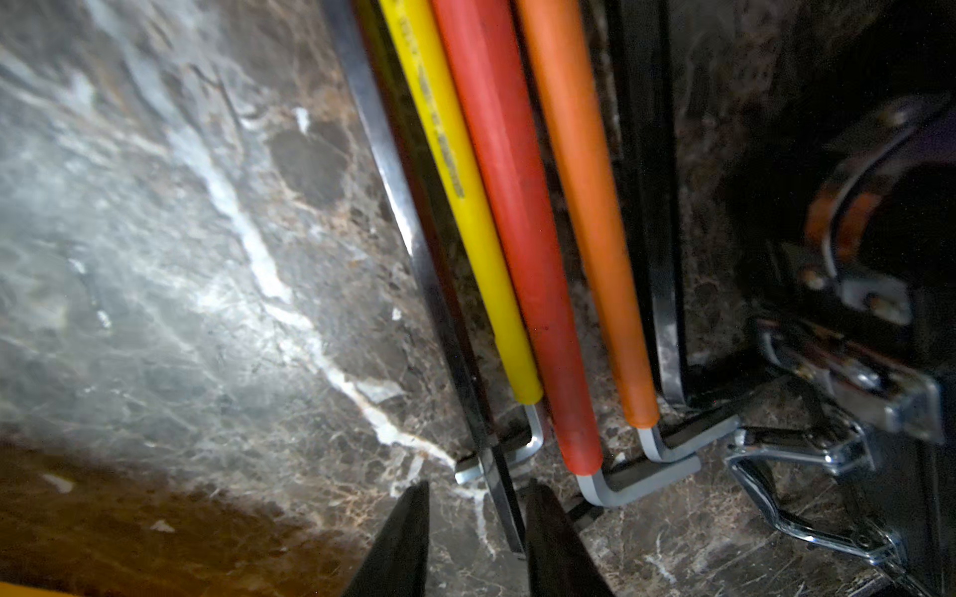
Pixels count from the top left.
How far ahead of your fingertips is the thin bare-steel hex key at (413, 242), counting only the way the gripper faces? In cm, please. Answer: Approximately 1.3 centimeters.
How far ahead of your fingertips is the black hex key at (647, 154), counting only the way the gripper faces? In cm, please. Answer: Approximately 2.4 centimeters.
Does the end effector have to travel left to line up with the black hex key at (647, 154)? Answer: Nope.
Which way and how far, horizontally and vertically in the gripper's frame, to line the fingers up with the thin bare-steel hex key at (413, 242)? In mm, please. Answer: Left 15 millimeters / up 65 millimeters.
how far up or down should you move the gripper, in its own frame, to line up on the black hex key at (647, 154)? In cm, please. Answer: Up 8.2 centimeters.
